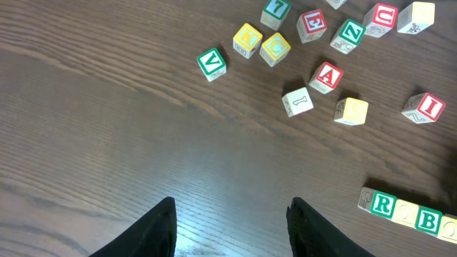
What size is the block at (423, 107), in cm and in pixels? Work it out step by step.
Actual size ≈ 4.2 cm
Edges: (414, 122), (432, 95)
Size in the image = √((432 - 414)² + (122 - 95)²) = 32 px
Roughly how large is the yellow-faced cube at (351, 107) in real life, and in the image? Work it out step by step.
Actual size ≈ 3.5 cm
Edges: (348, 124), (354, 98)
Size in the image = √((354 - 348)² + (124 - 98)²) = 27 px
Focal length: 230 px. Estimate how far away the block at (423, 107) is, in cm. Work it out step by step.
Distance from the camera = focal length × actual size / size in the image = 230 × 4.2 / 32 = 30.2 cm
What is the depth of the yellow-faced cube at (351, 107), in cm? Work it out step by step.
Distance from the camera = focal length × actual size / size in the image = 230 × 3.5 / 27 = 29.8 cm
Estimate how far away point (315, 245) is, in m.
0.067
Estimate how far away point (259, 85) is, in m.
0.341
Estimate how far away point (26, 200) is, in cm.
33.3
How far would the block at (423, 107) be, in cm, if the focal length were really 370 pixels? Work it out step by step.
Distance from the camera = focal length × actual size / size in the image = 370 × 4.2 / 32 = 48.6 cm
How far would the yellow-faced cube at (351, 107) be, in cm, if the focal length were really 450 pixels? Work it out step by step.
Distance from the camera = focal length × actual size / size in the image = 450 × 3.5 / 27 = 58.3 cm
